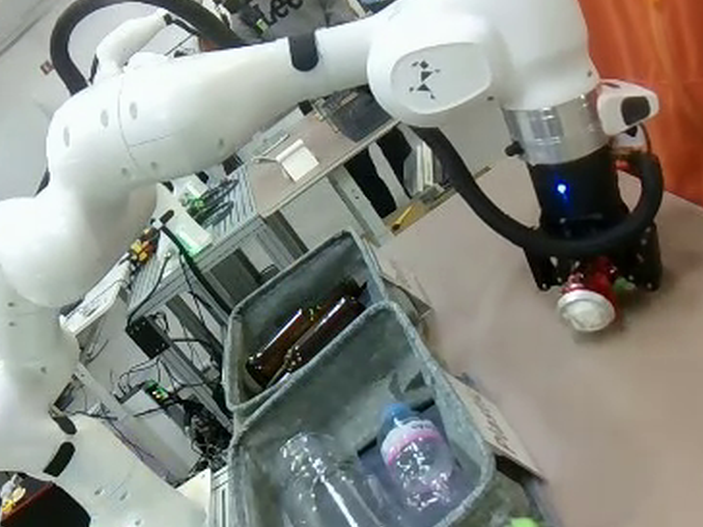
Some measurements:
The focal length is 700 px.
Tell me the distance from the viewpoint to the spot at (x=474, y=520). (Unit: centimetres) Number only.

39.1

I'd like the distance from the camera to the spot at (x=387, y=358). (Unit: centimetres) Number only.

66.6

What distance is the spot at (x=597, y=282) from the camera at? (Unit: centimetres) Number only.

59.0

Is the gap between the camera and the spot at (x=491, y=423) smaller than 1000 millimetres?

Yep

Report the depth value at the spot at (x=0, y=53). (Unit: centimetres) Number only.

494.1

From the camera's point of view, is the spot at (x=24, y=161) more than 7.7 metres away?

Nope

